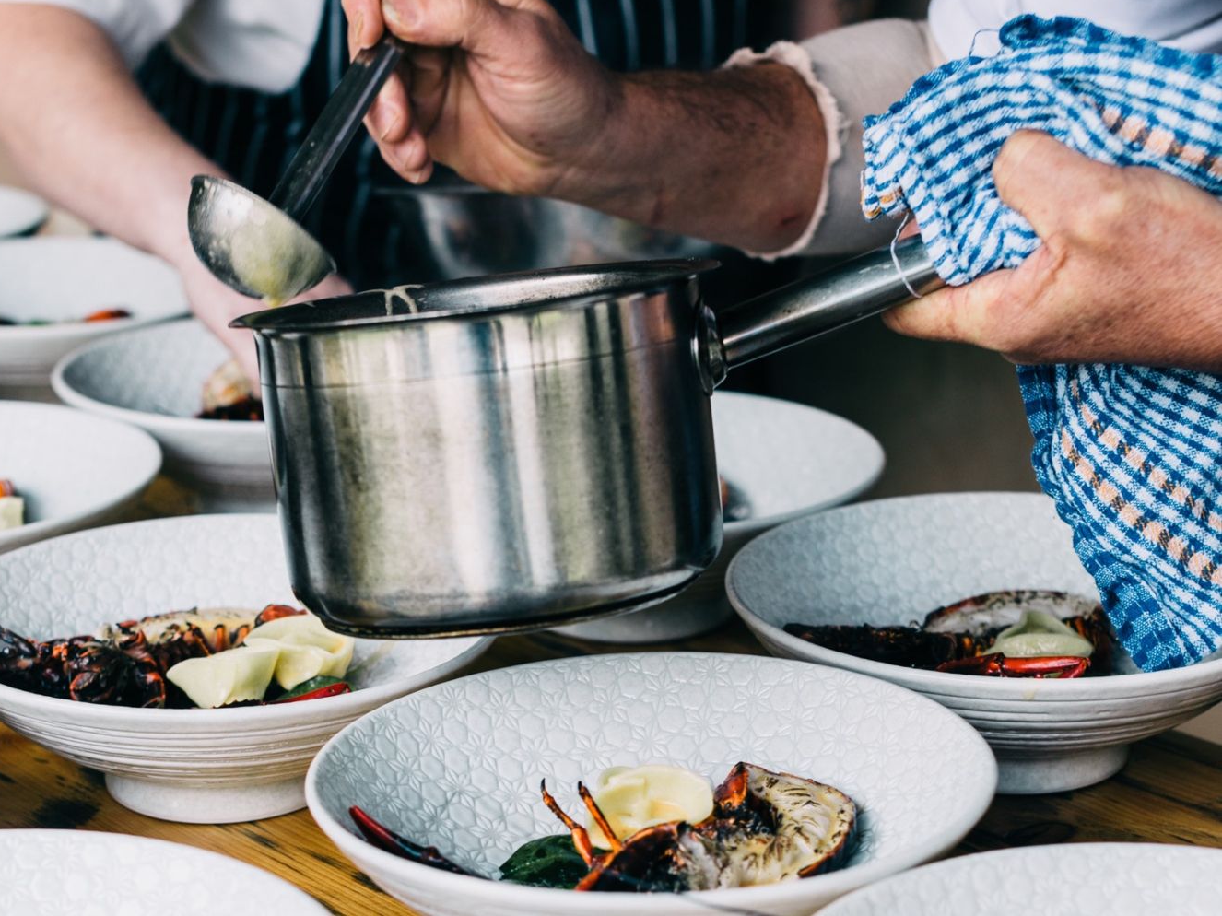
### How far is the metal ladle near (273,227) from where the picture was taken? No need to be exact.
81 cm

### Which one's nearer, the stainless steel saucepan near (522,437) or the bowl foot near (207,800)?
the stainless steel saucepan

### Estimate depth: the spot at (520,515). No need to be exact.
73 cm

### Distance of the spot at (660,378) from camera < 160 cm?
yes

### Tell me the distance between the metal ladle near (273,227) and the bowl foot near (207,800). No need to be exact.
24 cm

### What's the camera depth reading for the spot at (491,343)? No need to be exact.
72 cm

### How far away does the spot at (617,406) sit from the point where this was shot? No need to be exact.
74 cm

